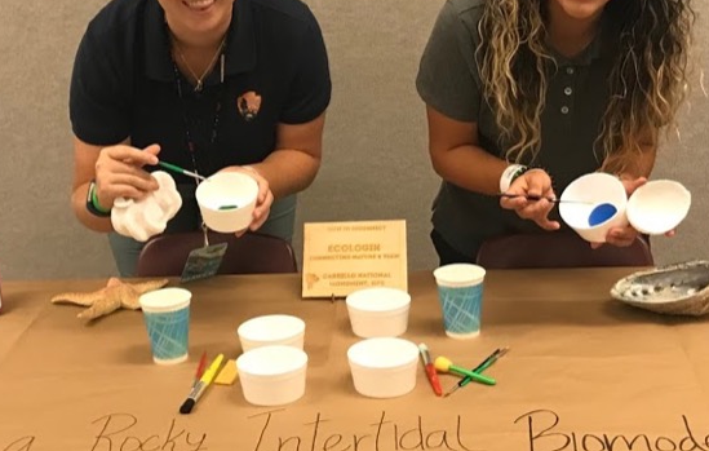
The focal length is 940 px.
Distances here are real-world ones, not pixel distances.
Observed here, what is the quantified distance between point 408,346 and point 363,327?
167 mm

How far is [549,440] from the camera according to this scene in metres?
1.23

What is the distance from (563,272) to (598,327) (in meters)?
0.27

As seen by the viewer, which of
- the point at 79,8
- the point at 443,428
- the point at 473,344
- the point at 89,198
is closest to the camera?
the point at 443,428

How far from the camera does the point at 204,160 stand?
2.06 m

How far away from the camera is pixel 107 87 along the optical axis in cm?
193

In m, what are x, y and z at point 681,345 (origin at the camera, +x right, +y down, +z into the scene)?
(0.51, 0.19, 1.49)

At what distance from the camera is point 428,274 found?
185 cm

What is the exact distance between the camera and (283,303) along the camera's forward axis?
5.71ft

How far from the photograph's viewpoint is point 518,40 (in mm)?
1822

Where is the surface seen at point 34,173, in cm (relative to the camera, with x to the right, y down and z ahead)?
(-100, -16, 295)

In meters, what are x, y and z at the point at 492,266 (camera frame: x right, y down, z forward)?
(0.28, 0.08, 1.94)

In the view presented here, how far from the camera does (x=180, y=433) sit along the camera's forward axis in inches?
51.0

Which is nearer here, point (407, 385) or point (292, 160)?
point (407, 385)

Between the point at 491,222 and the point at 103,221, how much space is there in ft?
2.73

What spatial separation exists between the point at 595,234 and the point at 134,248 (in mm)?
1079

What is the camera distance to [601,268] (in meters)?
1.85

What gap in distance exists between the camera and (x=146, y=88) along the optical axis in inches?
77.9

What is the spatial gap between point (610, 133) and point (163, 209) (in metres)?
0.92

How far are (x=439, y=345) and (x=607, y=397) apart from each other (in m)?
0.30

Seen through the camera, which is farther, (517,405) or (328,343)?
(328,343)

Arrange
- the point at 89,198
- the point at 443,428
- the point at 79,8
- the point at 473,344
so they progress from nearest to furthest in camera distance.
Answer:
the point at 443,428, the point at 473,344, the point at 89,198, the point at 79,8
